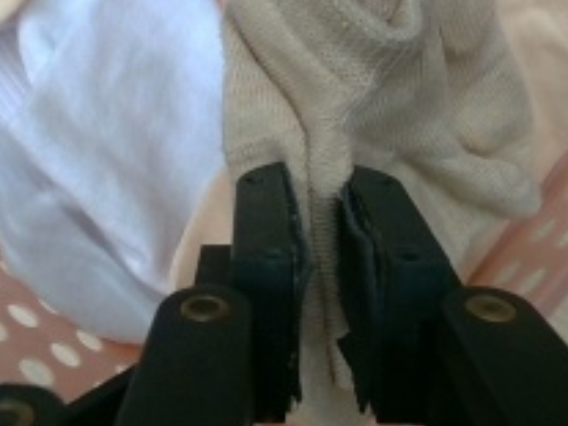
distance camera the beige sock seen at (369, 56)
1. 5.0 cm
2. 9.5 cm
2
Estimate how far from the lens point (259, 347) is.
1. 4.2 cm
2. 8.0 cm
2
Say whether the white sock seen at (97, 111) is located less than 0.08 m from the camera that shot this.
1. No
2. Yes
1
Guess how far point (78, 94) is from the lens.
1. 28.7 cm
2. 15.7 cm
2
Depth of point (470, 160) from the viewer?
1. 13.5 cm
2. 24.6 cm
1
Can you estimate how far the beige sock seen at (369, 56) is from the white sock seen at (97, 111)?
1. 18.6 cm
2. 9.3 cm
2
